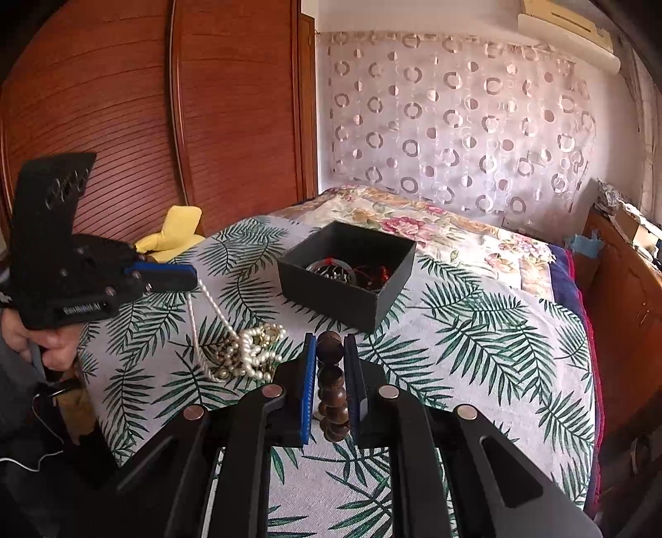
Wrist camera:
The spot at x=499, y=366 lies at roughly 0.217 meters from the camera.
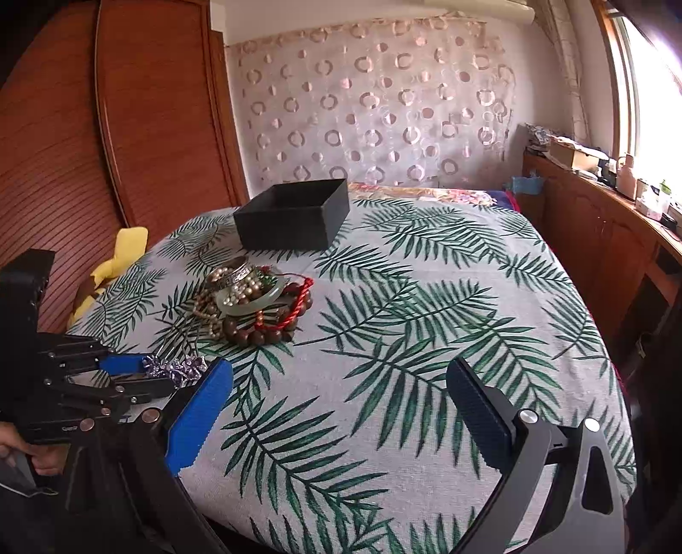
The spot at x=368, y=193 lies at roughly 1.385 meters from the camera.
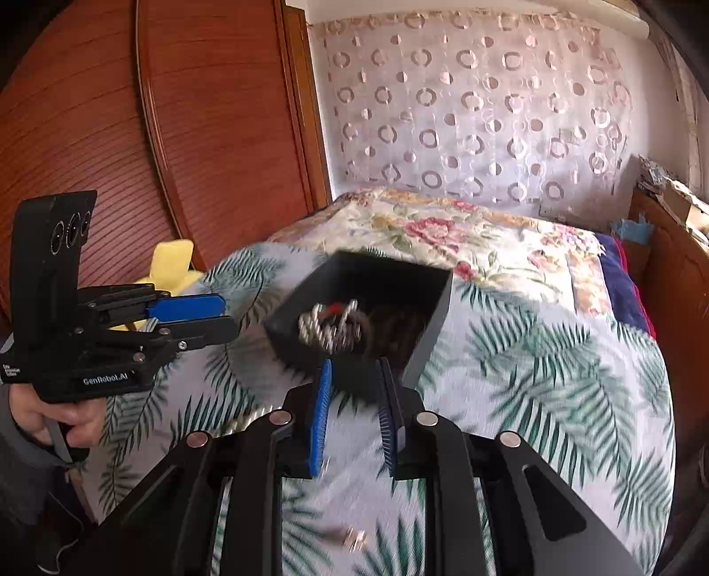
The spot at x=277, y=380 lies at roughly 0.242 meters from the camera.
